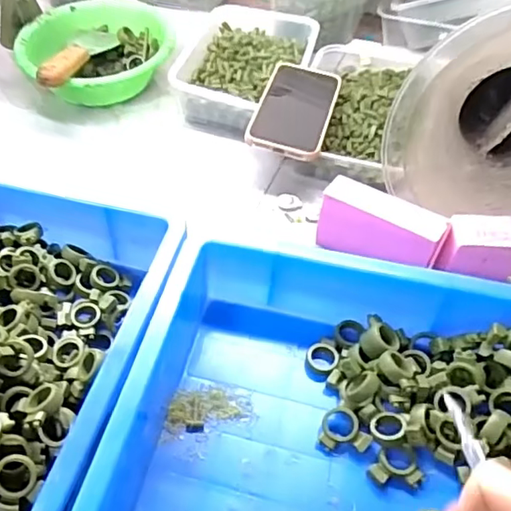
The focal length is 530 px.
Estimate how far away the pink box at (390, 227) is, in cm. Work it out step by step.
Edge pixels: (321, 206), (439, 253)
Real size ~ 11.9 cm
Size in pixels = sqrt((439 - 321)**2 + (253 - 206)**2) = 127 px
Depth = focal length * real size / size in pixels = 530 * 11.9 / 127 = 49.7 cm
